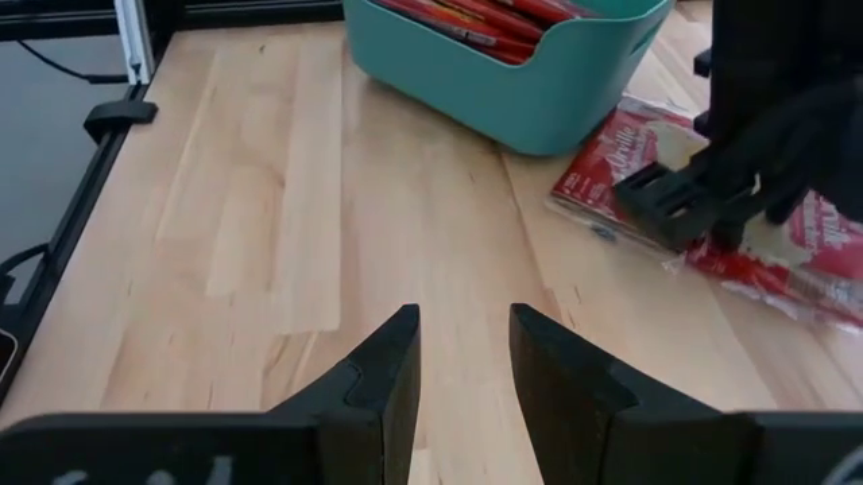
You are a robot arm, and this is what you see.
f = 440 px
Should the gripper move down or up in the image to line up with the teal basket at (537, 103)? Answer: up
The teal basket at (537, 103) is fixed in place; which horizontal direction should the popcorn bag at (796, 264) be shifted to reach it? Answer: left
Which direction on screen, down or up, brings the teal basket at (537, 103) to the popcorn bag at (796, 264)? Answer: down
